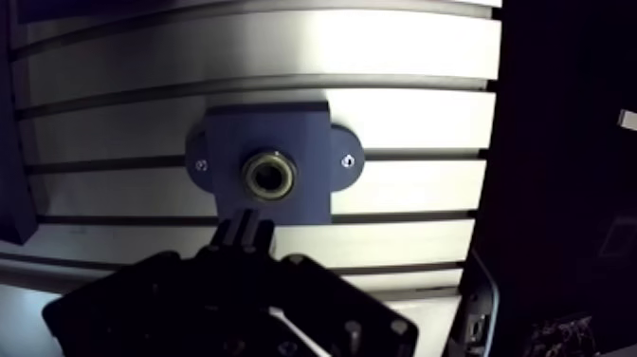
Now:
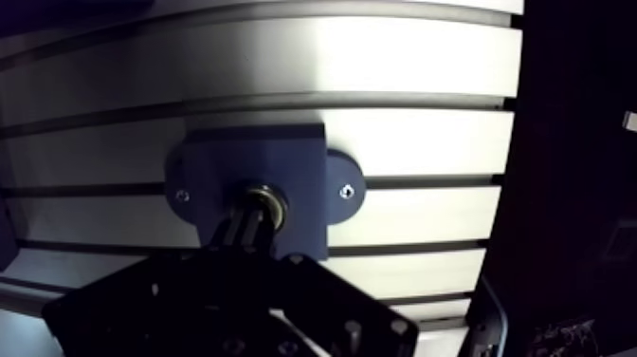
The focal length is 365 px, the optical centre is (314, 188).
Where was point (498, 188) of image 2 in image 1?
[483, 162]
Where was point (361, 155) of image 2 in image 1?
[360, 129]
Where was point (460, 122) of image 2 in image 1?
[447, 101]
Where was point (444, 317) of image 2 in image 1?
[437, 286]
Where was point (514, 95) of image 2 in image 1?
[495, 78]
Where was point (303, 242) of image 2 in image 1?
[309, 209]
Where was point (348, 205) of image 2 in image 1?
[349, 174]
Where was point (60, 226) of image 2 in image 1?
[81, 200]
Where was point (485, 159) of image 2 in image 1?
[471, 134]
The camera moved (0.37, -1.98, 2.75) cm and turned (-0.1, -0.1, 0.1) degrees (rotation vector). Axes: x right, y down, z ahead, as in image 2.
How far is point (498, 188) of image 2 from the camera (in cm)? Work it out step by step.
Match in image 1: (483, 162)
Lens distortion: too large to triangulate
Depth ≈ 21.6 cm
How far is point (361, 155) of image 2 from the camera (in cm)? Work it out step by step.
Match in image 1: (360, 129)
Lens distortion: small
With the camera's turn undone = (360, 129) rotated by (0.1, 0.1, -0.1) degrees = (361, 128)
Disparity in y = 128 - 155 = -27 px
Pixels from centre = 128 - 188 = -60 px
Depth = (focal length × move down - pixels from centre × move ahead) / disparity = (365 × (-1.98) - (-60) × 2.75) / (-27) = (-722.7 - (-165)) / (-27) = -557.7 / (-27) = 20.7 cm
